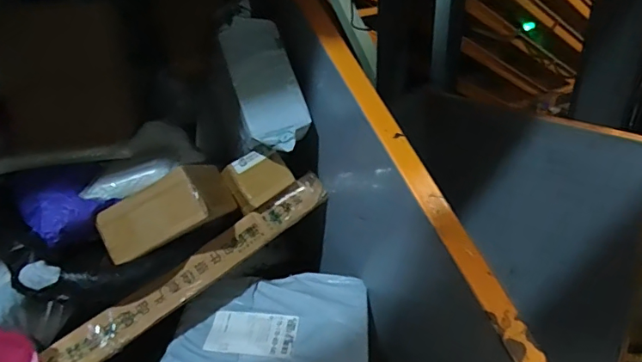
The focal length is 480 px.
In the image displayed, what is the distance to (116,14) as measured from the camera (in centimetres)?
82.1

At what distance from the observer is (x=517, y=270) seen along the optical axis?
4.680 ft

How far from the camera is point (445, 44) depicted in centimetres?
269.4

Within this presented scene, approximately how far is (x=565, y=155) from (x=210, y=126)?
0.86m

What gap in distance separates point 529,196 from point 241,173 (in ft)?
3.01

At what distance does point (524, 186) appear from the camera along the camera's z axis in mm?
1328

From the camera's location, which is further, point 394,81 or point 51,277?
point 394,81

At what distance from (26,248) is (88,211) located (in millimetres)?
86

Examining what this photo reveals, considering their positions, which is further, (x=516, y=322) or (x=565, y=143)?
(x=565, y=143)

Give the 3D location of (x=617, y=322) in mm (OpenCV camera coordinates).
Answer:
(746, 357, 1245)

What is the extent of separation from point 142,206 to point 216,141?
0.966 ft

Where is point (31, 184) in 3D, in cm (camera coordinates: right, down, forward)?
(-44.1, 0.5, 72.6)

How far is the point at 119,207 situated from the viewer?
24.98 inches

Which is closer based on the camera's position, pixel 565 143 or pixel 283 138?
pixel 283 138

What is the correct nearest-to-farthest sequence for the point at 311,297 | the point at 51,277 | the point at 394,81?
the point at 51,277 < the point at 311,297 < the point at 394,81

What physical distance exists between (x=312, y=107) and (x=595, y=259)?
91.3cm

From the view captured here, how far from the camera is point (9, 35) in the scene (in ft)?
2.29

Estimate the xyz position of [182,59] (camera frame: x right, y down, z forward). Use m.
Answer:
(-0.238, -0.208, 0.822)

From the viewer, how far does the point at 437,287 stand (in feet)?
2.31

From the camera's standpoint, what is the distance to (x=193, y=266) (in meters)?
0.68

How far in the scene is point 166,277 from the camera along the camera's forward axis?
0.66 meters

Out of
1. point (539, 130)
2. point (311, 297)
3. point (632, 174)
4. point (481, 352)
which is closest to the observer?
point (481, 352)

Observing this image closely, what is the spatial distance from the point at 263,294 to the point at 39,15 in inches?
21.64
